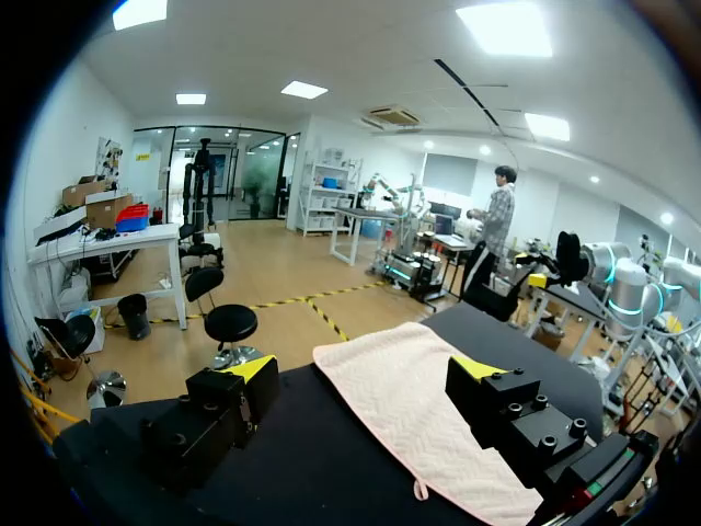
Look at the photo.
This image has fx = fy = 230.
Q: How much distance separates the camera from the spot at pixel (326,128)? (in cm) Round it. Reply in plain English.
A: In this image, the depth of the spot at pixel (326,128) is roughly 333 cm.
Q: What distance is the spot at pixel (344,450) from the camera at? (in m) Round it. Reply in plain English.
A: The camera sees the spot at pixel (344,450) at a depth of 0.26 m.
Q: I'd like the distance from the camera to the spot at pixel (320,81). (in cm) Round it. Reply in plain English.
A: The spot at pixel (320,81) lies at roughly 210 cm from the camera.
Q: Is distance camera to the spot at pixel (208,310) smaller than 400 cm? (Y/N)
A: Y
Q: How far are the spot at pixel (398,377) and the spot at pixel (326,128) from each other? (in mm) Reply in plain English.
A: A string stretched from the spot at pixel (398,377) to the spot at pixel (326,128) would measure 3941 mm.
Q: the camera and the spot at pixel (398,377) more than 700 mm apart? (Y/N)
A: N
